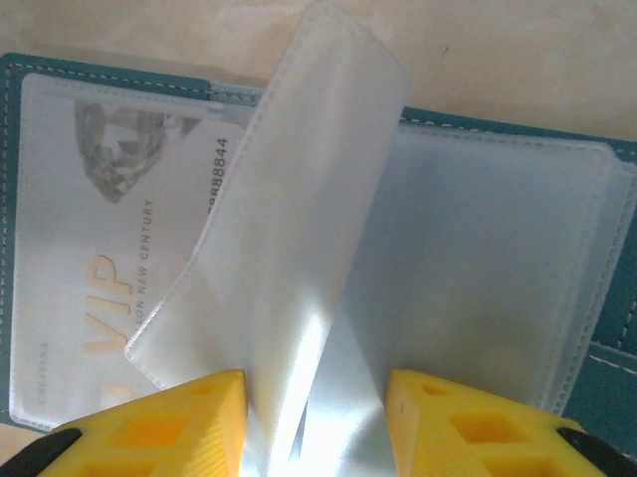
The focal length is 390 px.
The image puts the spot at pixel (171, 413) at a depth of seven centimetres.
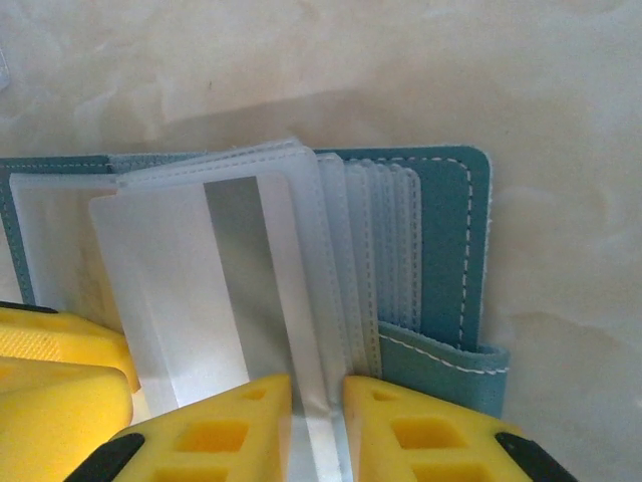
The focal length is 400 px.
The image puts the spot at pixel (359, 442) at a depth of eight centimetres.
